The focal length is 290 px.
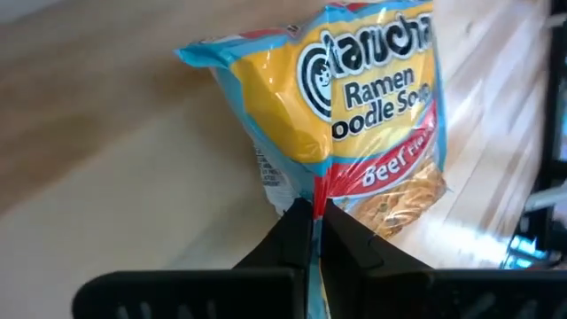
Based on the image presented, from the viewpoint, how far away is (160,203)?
86mm

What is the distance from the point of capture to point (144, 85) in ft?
0.251

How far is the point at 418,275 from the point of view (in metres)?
0.038

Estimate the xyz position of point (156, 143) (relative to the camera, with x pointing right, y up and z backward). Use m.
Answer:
(-0.037, 0.006, -0.081)

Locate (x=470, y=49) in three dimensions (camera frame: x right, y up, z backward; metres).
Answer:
(0.145, 0.089, -0.223)

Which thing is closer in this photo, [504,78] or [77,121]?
[77,121]

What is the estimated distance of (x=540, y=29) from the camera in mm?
365

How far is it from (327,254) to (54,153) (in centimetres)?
7.5

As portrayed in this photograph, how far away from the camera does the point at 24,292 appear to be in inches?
2.69

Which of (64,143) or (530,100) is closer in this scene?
(64,143)

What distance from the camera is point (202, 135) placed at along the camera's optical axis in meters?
0.090

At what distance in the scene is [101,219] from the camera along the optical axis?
0.250ft

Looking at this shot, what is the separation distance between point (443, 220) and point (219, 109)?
0.250 metres

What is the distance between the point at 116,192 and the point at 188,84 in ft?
0.119

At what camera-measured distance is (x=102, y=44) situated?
0.068 m

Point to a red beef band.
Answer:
[355, 115]

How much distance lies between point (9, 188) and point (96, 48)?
0.037m

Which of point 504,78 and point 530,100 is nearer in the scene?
point 504,78
